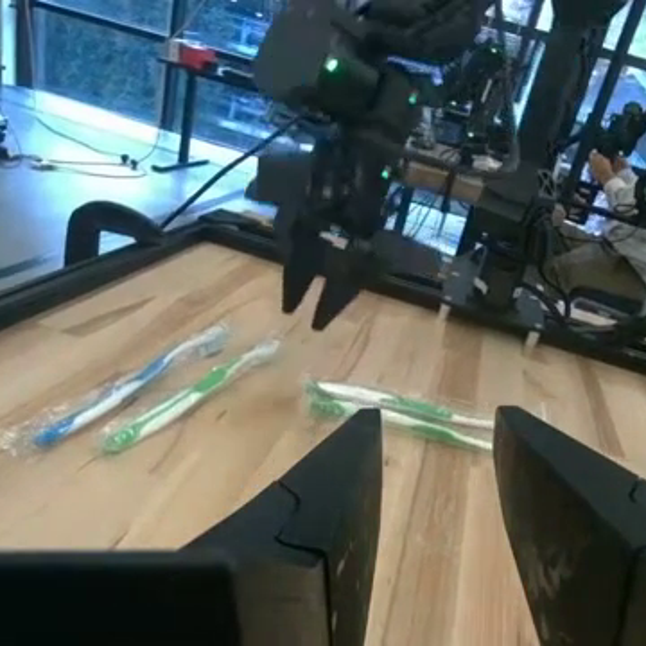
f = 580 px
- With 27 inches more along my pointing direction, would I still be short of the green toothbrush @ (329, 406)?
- no
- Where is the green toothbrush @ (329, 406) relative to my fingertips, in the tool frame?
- 2.3 inches left, 5.9 inches down, 11.7 inches forward
